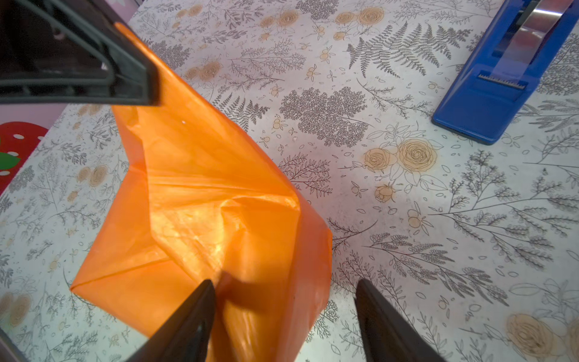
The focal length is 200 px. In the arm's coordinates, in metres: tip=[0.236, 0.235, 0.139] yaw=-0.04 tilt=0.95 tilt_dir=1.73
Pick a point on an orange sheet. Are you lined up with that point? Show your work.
Orange sheet: pixel (210, 215)
Spot straight below the gripper: (284, 292)
Error right in the picture ~ -0.032 m
Error up in the picture ~ 0.032 m
Picture right, in the arm's axes = (cos(yaw), sin(yaw)) = (cos(-0.04), sin(-0.04)) = (0.999, -0.040)
Picture up, in the arm's axes = (-sin(yaw), cos(yaw)) = (0.040, 0.999)
Move = error right * picture right + error up * picture up = -0.032 * (0.999, -0.040) + 0.032 * (0.040, 0.999) = (-0.031, 0.033) m
Target = tip + move = (0.236, 0.235) + (-0.031, 0.033) = (0.205, 0.268) m
Distance to move = sqrt((-0.031)**2 + 0.033**2) = 0.045 m
Lined up (within 0.02 m)? 0.045 >= 0.02, so no
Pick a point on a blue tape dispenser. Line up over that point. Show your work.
Blue tape dispenser: pixel (493, 74)
Spot straight below the gripper: (284, 292)
Error right in the picture ~ 0.169 m
Error up in the picture ~ 0.149 m
Picture right, in the arm's axes = (cos(yaw), sin(yaw)) = (cos(-0.04), sin(-0.04)) = (0.999, -0.040)
Picture up, in the arm's axes = (-sin(yaw), cos(yaw)) = (0.040, 0.999)
Move = error right * picture right + error up * picture up = 0.169 * (0.999, -0.040) + 0.149 * (0.040, 0.999) = (0.175, 0.142) m
Target = tip + move = (0.236, 0.235) + (0.175, 0.142) = (0.411, 0.377) m
Distance to move = sqrt(0.175**2 + 0.142**2) = 0.225 m
Lined up to begin with (within 0.02 m)? 0.225 >= 0.02, so no
